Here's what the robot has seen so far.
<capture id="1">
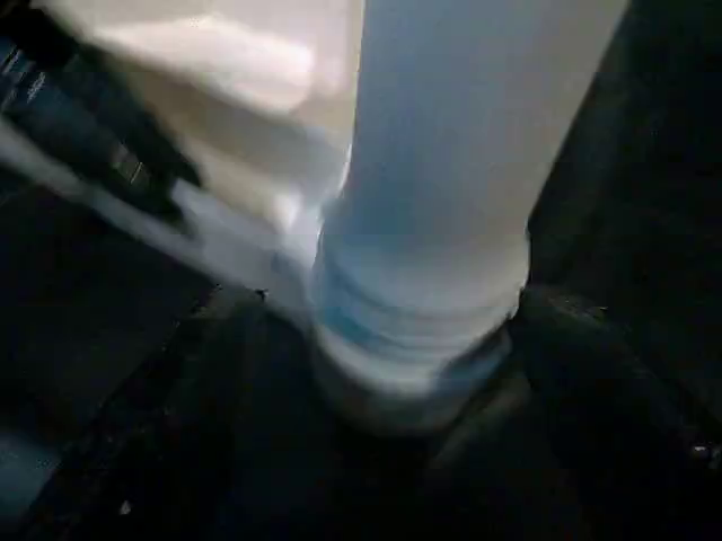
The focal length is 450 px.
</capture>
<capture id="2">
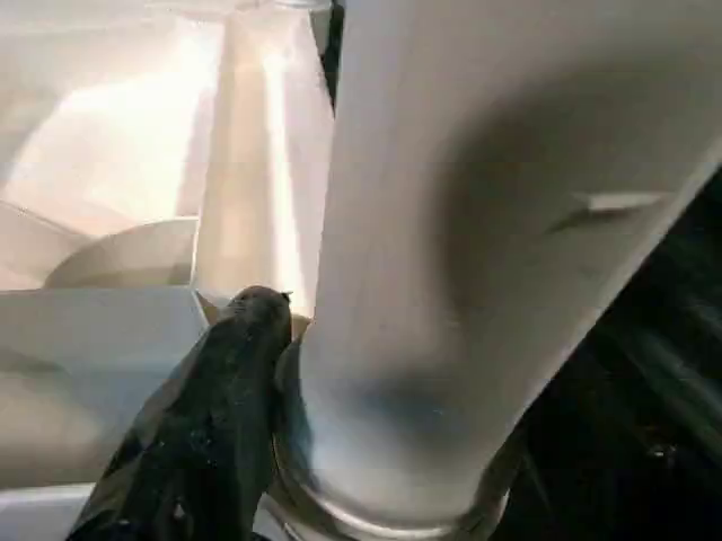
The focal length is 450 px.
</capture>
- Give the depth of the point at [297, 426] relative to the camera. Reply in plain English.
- Maybe 8.0 cm.
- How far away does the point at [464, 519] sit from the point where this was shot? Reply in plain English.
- Looks like 8.2 cm.
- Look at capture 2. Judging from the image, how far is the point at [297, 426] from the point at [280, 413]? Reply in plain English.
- I'd say 0.5 cm.
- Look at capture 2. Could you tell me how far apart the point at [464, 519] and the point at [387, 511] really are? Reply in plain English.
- About 1.5 cm, straight-line.
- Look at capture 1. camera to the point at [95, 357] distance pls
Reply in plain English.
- 14.2 cm, roughly.
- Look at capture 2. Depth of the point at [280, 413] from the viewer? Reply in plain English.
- Around 8.3 cm.
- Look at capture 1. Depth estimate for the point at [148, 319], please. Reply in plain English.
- About 15.3 cm from the camera.
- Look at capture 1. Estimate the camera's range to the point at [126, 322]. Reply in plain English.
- 15.1 cm or so.
